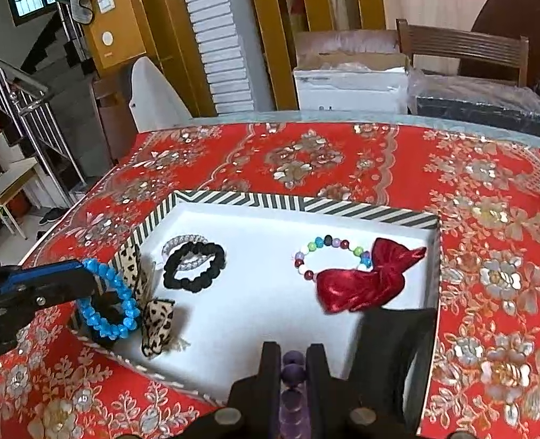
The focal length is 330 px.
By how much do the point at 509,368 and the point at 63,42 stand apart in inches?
175.75

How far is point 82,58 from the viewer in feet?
9.95

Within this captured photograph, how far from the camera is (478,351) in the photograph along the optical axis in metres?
0.21

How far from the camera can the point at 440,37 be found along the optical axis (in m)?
0.72

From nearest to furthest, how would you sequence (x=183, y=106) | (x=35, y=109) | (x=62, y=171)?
(x=183, y=106)
(x=35, y=109)
(x=62, y=171)

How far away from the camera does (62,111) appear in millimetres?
2800

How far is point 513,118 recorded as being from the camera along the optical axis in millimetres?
509

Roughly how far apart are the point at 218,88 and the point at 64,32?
3.27 m

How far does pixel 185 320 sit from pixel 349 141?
38.5 centimetres

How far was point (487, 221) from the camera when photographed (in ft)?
1.06

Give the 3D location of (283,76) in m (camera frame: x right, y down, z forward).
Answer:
(0.043, -0.529, 1.124)

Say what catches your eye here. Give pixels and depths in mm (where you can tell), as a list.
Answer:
- blue beaded bracelet (108, 301)
- tabletop (515, 277): 256 mm

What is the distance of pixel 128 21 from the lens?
1.04 m

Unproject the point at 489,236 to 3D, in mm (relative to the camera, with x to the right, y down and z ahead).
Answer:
(244, 11, 306)

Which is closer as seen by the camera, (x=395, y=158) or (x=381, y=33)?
(x=395, y=158)

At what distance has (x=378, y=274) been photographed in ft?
0.89

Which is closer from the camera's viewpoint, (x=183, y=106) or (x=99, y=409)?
(x=99, y=409)

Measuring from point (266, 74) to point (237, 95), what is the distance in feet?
0.55
